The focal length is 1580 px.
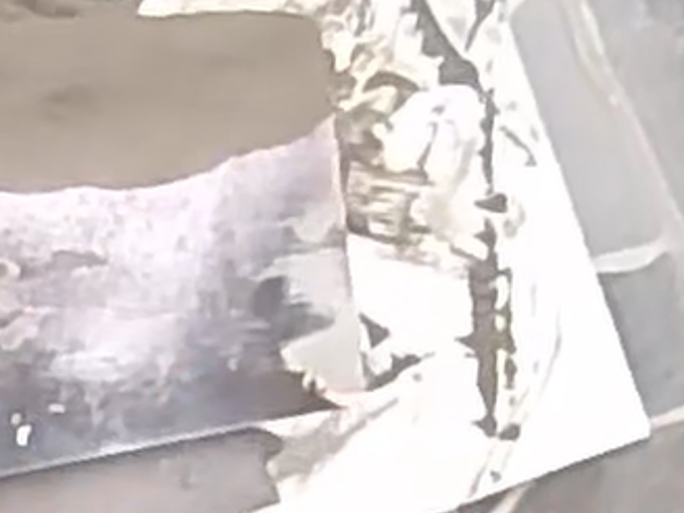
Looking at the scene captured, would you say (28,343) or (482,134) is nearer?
(28,343)

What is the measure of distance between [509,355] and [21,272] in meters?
0.208

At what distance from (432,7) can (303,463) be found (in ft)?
0.471

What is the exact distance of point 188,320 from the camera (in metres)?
0.334

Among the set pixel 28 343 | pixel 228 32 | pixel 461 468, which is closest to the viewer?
pixel 28 343

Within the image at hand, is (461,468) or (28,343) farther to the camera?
(461,468)

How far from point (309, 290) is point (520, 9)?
0.180m

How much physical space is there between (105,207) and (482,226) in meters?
0.182

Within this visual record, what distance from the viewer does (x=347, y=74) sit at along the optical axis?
480mm

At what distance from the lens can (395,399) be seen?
482 mm

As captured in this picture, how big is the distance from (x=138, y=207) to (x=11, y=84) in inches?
1.47

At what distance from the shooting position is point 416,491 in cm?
48.1

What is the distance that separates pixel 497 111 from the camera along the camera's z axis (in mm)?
491

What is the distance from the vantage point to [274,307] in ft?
1.131

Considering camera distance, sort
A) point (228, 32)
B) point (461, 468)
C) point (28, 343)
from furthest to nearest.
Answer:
point (461, 468), point (228, 32), point (28, 343)

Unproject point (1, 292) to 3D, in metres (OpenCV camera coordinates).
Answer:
(-0.069, 0.007, 0.316)

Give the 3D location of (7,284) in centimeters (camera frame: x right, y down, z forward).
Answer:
(-6.8, 0.6, 31.7)

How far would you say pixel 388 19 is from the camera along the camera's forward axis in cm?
48.3

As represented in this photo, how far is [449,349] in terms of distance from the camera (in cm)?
48.6

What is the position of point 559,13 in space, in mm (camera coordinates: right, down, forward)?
(67, -75, 502)

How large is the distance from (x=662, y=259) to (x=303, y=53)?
0.619 feet

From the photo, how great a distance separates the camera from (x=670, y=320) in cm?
50.8
